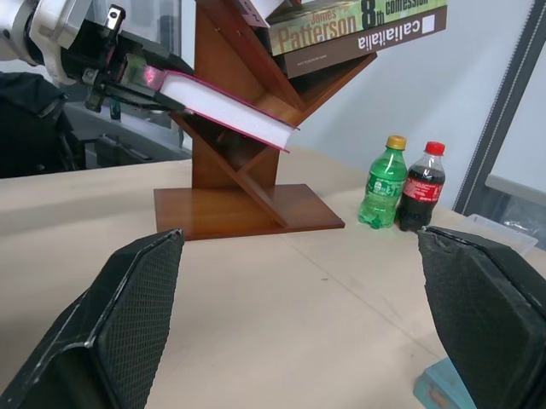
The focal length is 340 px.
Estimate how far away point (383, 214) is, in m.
0.58
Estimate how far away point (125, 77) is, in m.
0.33
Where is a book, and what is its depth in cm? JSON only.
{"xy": [311, 59], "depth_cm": 41.5}
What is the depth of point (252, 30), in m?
0.39
